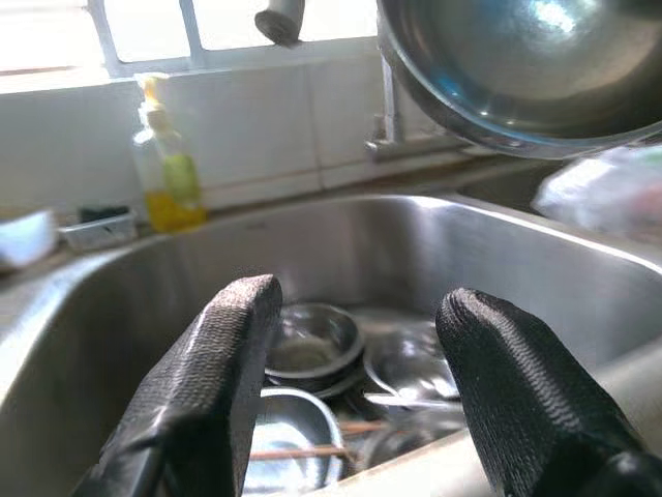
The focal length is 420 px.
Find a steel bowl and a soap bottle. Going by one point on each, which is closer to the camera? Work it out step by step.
Steel bowl: pixel (530, 78), depth ≈ 19.0 cm
Soap bottle: pixel (163, 163), depth ≈ 51.6 cm
Compare the depths: 19.0 < 51.6
Answer: steel bowl
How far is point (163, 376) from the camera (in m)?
0.062
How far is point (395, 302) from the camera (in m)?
0.621
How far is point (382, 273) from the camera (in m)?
0.621
